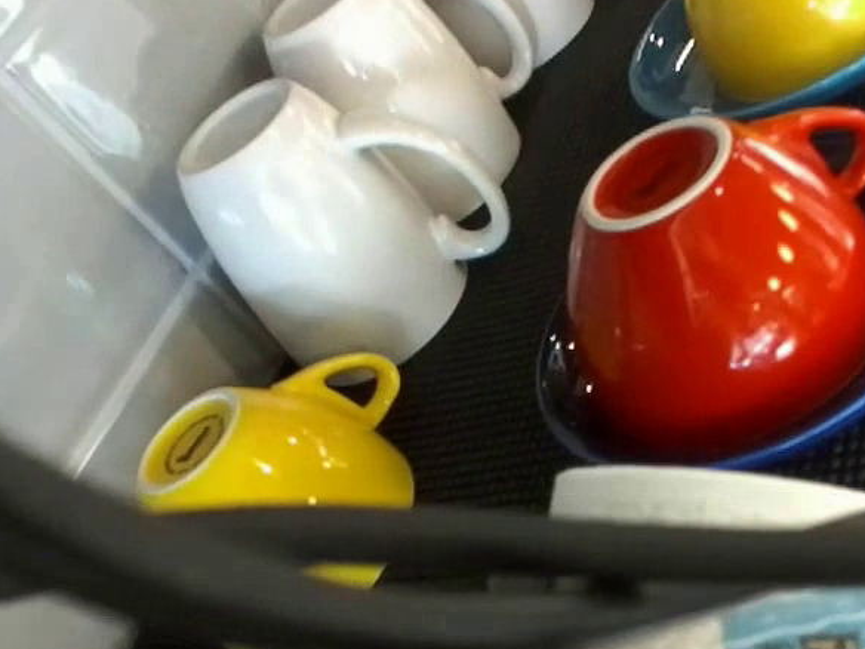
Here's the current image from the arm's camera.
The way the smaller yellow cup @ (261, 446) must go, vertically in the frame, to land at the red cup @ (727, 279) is up.
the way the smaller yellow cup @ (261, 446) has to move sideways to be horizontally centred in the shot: right.
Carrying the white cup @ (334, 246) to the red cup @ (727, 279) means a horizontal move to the right in the frame.
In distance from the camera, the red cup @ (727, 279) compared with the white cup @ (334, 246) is closer.
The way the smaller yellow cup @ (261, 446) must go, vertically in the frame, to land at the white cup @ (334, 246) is up.
